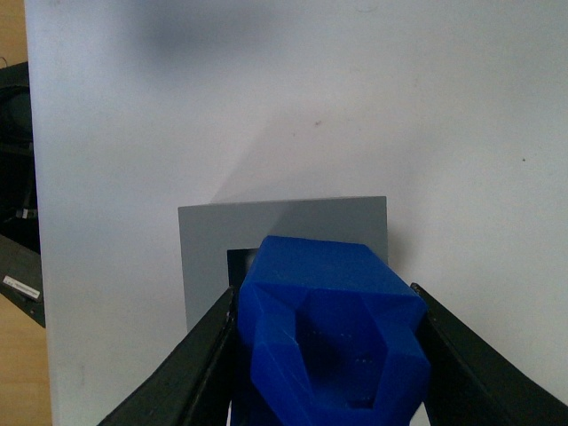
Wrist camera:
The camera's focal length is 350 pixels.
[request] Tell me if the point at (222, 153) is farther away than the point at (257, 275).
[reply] Yes.
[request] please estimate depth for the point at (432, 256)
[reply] Roughly 0.242m.
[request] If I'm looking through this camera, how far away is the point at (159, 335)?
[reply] Roughly 0.234m.
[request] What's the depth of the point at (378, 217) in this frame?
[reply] Roughly 0.152m.
